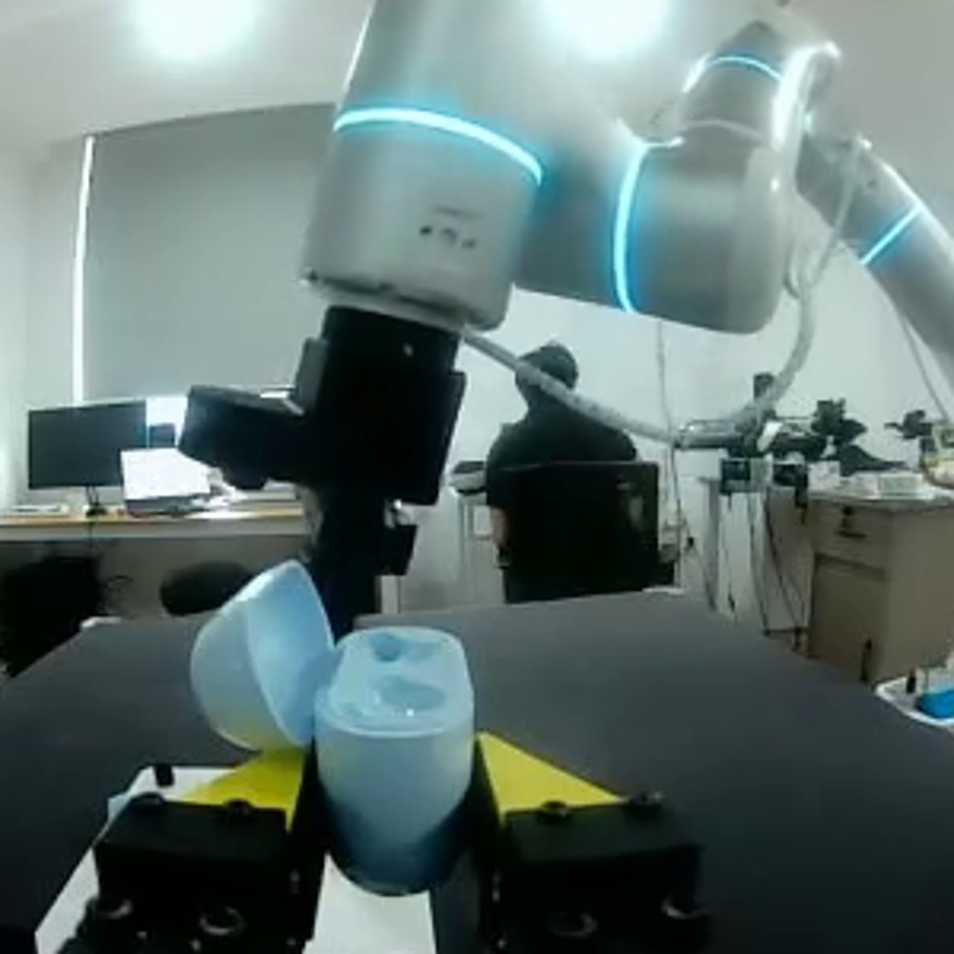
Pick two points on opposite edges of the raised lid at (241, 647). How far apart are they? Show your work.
Actual size ≈ 2.5 cm
Opposite edges: (195, 636), (327, 669)
Size in the image = √((327 - 195)² + (669 - 636)²) = 136 px
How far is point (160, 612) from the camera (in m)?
2.590
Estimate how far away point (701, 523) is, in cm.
256.4
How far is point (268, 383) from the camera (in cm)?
273.2
